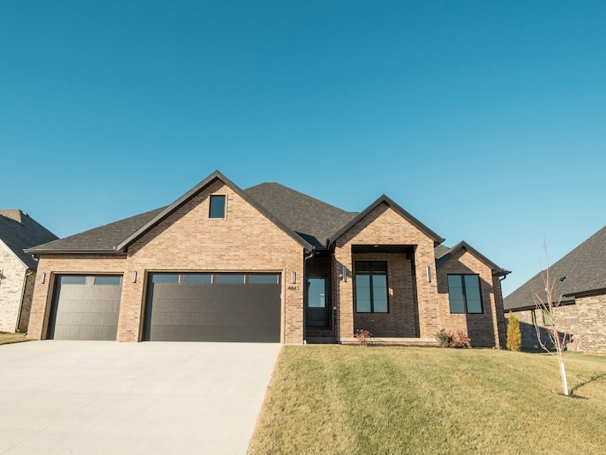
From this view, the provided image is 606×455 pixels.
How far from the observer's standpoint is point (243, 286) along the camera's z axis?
14.0 meters

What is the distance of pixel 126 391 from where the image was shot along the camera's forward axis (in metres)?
6.99

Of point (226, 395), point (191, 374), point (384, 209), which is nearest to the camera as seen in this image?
point (226, 395)

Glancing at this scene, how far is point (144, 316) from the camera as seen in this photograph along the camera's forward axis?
13.7m

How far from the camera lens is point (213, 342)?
516 inches

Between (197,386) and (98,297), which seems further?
(98,297)

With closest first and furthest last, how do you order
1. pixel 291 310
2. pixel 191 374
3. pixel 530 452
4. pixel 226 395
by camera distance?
1. pixel 530 452
2. pixel 226 395
3. pixel 191 374
4. pixel 291 310

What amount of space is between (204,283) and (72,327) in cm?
602

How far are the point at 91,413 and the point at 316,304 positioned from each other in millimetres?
11413

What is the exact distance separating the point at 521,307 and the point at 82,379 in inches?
1065

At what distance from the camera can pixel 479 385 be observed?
7832 mm

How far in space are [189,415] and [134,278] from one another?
9560 millimetres

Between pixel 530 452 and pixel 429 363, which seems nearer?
pixel 530 452

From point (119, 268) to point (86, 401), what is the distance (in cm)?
918

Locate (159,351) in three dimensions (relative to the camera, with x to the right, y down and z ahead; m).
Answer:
(-4.73, 4.11, 11.08)

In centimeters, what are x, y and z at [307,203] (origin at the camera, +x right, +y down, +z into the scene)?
(17, -135, 2119)

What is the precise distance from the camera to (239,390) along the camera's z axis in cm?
722

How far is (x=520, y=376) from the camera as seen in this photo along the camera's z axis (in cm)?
877

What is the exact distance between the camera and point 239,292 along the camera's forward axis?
45.5 ft

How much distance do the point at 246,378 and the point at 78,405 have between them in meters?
3.44

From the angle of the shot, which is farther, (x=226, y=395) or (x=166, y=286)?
(x=166, y=286)

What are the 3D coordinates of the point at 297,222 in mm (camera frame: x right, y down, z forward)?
(-382, -159, 18453)

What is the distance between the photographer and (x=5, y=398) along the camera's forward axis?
21.0ft
